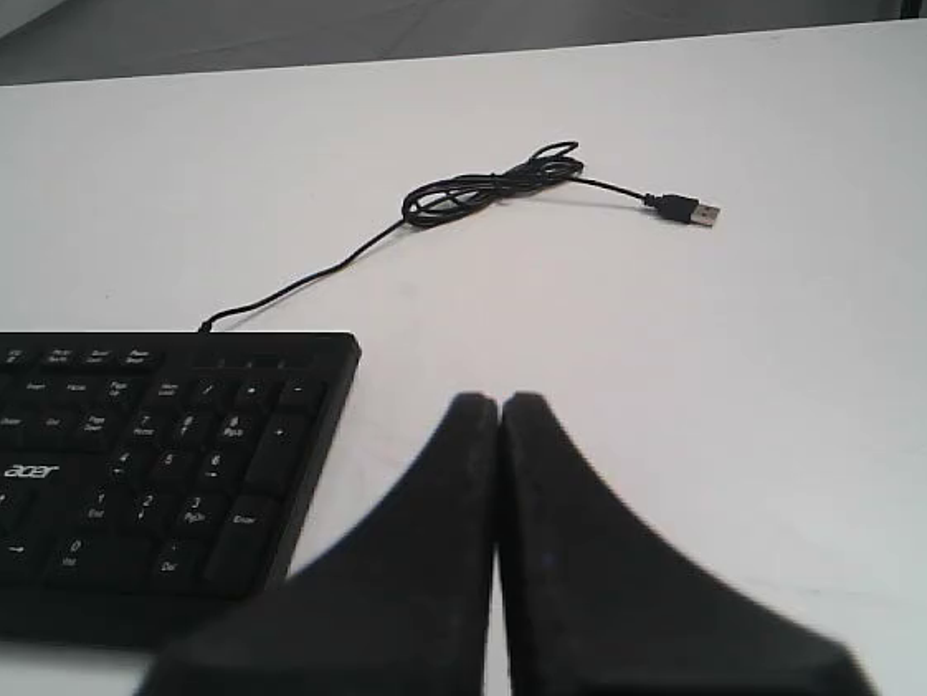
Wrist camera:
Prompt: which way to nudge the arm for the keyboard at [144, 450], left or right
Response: Left

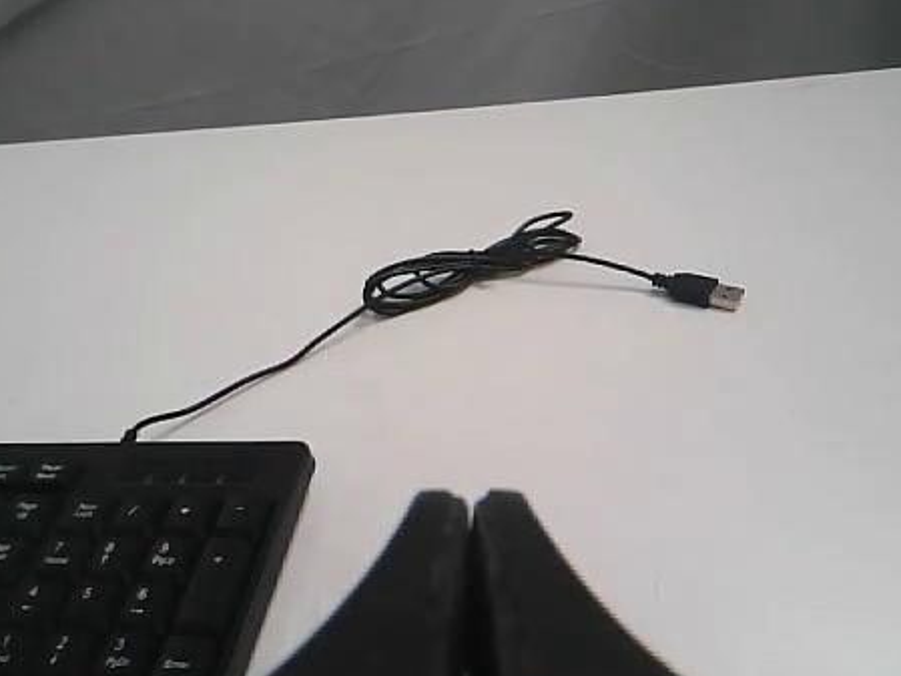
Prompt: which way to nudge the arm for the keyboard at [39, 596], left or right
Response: Left

